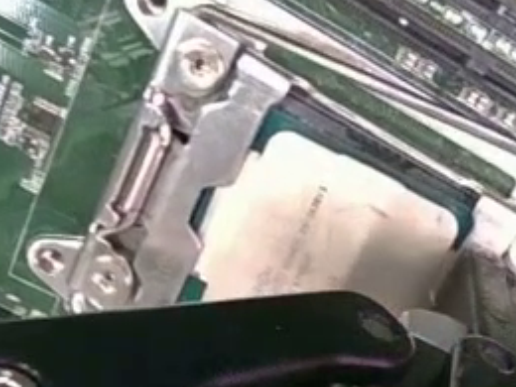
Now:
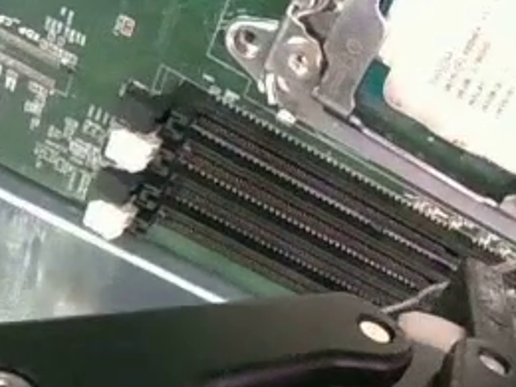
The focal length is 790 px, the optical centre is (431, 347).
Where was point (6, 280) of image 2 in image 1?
out of view
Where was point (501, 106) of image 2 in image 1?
hidden
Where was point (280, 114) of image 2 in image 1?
hidden
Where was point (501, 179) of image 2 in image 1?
out of view
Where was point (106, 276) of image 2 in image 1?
out of view
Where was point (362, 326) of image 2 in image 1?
on the gripper
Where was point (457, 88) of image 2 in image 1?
hidden
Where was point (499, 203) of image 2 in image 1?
out of view
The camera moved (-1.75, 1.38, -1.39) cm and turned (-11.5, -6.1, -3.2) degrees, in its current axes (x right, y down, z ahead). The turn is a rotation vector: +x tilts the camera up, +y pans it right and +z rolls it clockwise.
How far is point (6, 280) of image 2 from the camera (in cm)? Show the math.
Match in image 1: out of view, so can't triangulate
Depth: about 18.4 cm
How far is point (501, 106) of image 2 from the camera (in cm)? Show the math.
Match in image 1: hidden, so can't triangulate
Depth: about 16.9 cm
